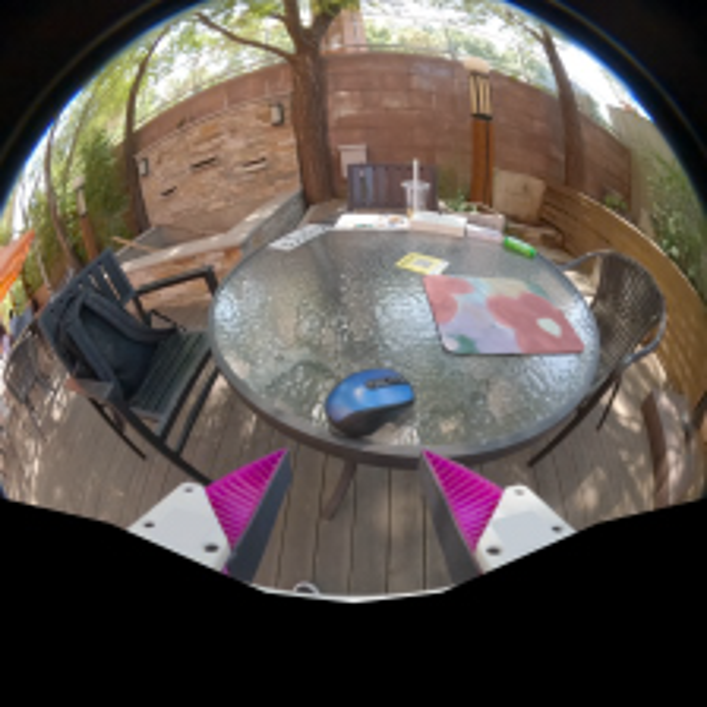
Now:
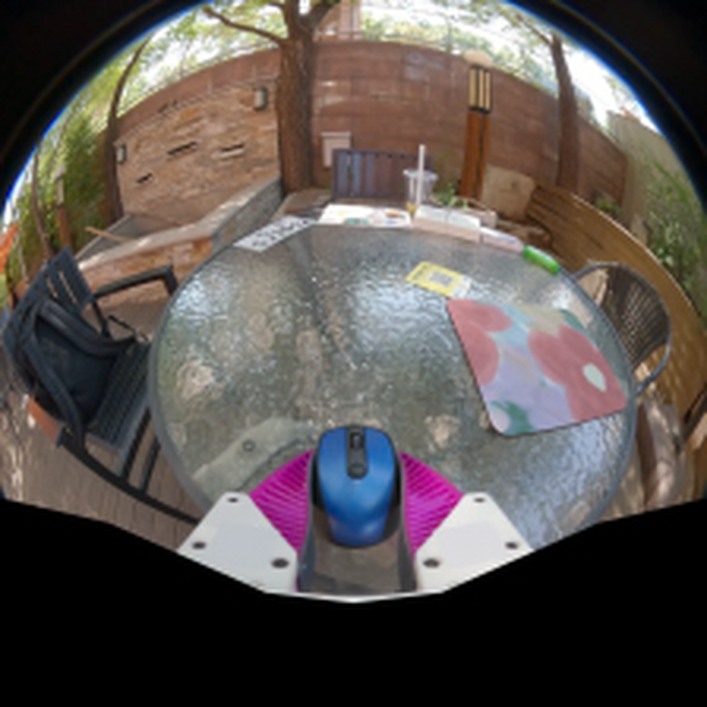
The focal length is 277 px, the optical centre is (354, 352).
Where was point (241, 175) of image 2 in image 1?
[264, 188]
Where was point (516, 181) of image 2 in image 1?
[526, 184]
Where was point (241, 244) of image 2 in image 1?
[272, 246]
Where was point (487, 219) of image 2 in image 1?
[494, 221]
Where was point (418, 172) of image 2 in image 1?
[413, 182]
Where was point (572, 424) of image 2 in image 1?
[518, 354]
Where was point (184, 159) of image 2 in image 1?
[207, 173]
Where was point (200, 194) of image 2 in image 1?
[225, 206]
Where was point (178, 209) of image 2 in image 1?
[204, 221]
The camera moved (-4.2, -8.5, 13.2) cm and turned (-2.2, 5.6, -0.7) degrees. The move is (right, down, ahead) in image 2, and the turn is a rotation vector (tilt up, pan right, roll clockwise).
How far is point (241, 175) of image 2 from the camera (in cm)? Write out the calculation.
Match in image 1: (264, 188)
Lens distortion: too large to triangulate
Depth by eye ≈ 255.6 cm
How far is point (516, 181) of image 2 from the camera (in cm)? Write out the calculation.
Match in image 1: (526, 184)
Lens distortion: too large to triangulate
Depth by eye ≈ 258.1 cm
